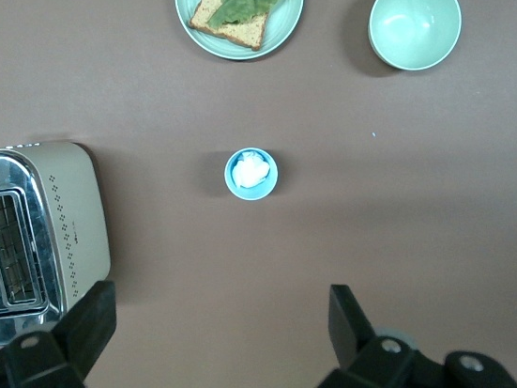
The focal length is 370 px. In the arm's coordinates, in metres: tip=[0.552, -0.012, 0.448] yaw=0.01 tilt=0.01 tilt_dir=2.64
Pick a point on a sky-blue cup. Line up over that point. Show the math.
Sky-blue cup: at (256, 193)
Where the gripper would land: (242, 184)
Offset right in the image ≈ 0.023 m
Offset up in the image ≈ -0.012 m
Image right, in the arm's axes = (cos(yaw), sin(yaw)) = (cos(0.01), sin(0.01)) = (1.000, 0.010)
Image up, in the arm's axes = (-sin(yaw), cos(yaw)) = (-0.010, 1.000)
Move = offset right × image right + offset up × image up = 0.023 × (1.000, 0.010) + (-0.012) × (-0.010, 1.000) = (0.023, -0.012) m
Goal = tip + move = (0.552, -0.012) + (0.023, -0.012) = (0.575, -0.024) m
Length of the move = √(0.023² + (-0.012)²) = 0.026 m
Lined up to begin with (within 0.02 m)? 0.026 ≥ 0.02, so no
